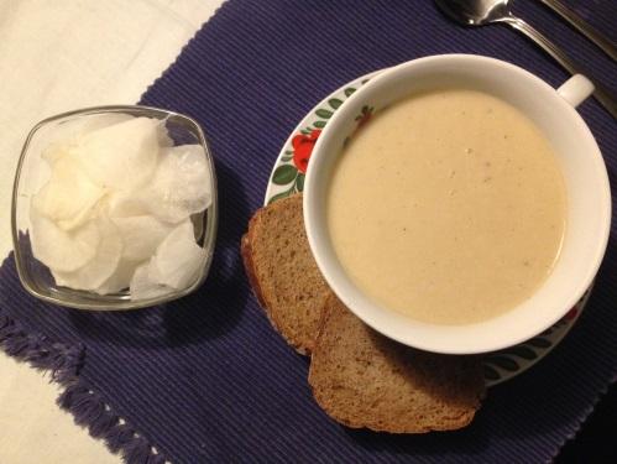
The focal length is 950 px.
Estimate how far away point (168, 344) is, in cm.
46.9
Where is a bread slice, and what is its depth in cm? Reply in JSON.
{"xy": [390, 380], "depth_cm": 44.8}
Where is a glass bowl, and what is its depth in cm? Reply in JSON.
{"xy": [38, 177], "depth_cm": 47.9}
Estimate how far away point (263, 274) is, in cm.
45.2
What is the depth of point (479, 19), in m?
0.467
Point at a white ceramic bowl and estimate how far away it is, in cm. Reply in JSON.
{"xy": [574, 176], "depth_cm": 40.5}
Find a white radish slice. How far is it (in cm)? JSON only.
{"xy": [120, 154], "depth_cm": 44.2}
